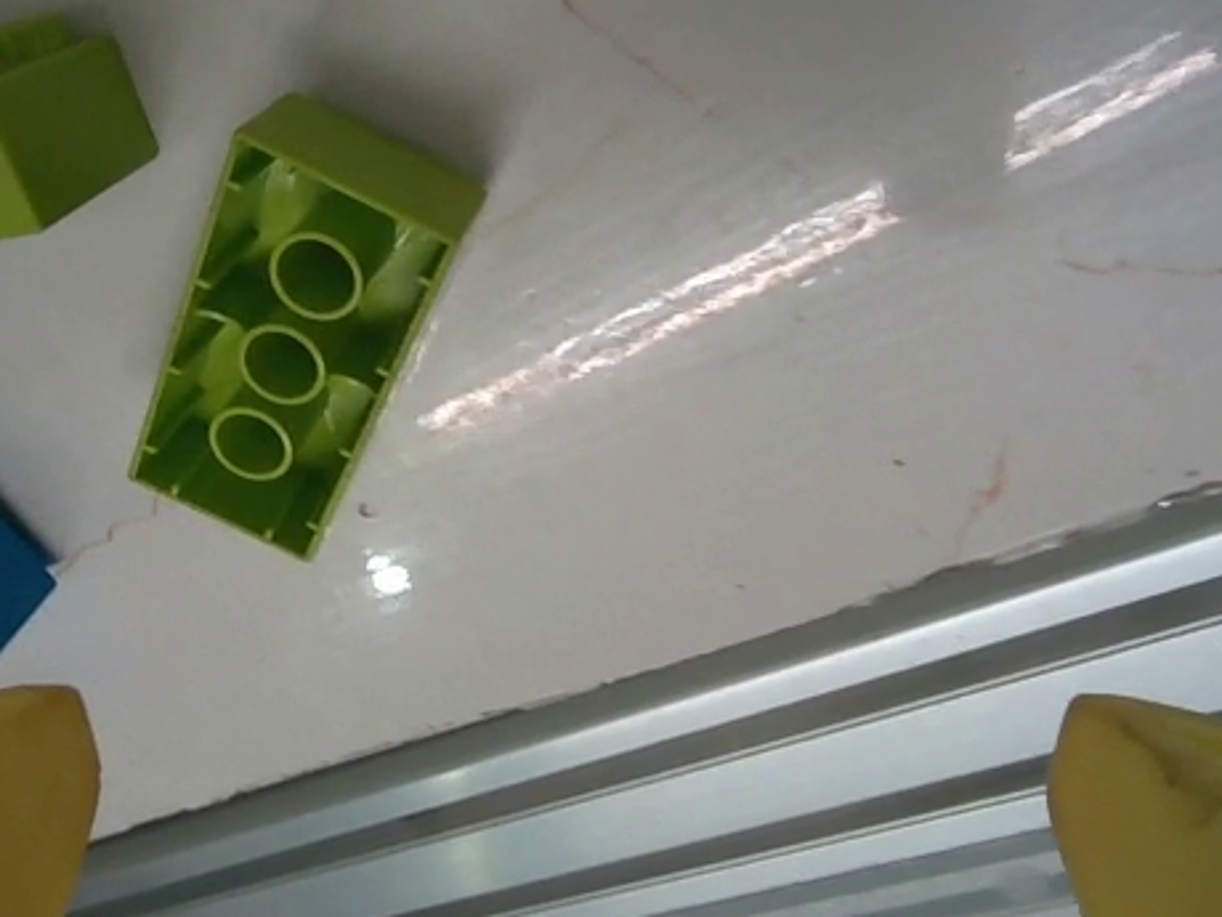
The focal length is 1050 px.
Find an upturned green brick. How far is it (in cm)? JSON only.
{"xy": [301, 325], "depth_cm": 14.9}
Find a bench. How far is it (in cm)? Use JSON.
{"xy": [835, 54], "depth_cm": 13.8}
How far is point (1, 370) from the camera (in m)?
0.186
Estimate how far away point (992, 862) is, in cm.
20.9
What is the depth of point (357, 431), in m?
0.157
